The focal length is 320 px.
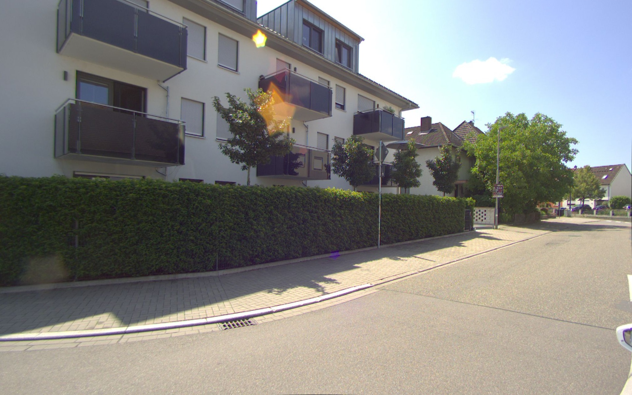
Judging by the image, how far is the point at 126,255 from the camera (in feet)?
20.8

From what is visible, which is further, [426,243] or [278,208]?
[426,243]

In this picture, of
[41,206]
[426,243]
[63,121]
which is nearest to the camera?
[41,206]

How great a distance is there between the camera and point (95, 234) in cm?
620

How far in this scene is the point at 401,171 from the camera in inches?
598

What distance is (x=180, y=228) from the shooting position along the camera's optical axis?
674 centimetres

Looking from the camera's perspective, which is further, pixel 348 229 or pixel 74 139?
pixel 348 229

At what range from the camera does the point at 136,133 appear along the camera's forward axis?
8.85 meters

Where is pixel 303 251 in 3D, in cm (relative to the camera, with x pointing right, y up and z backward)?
(-42, -140, -912)

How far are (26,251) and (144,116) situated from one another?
5.97 m

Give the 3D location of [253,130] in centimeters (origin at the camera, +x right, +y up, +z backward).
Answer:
(-170, 176, -855)

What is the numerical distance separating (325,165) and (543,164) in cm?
2323

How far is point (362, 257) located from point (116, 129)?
24.1 feet

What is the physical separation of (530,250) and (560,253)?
0.86 metres

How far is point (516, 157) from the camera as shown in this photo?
2564cm

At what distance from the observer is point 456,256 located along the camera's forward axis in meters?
10.1

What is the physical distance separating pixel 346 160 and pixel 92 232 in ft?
27.1

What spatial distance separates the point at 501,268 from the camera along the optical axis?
25.6 feet

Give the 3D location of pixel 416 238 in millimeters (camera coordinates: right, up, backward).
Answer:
(4176, -1580, -13742)

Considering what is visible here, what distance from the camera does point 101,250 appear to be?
6.21 metres

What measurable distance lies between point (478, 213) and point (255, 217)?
19388 millimetres

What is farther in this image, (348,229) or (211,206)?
(348,229)

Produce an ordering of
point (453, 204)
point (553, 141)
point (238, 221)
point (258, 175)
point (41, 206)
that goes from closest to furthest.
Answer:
point (41, 206) < point (238, 221) < point (258, 175) < point (453, 204) < point (553, 141)
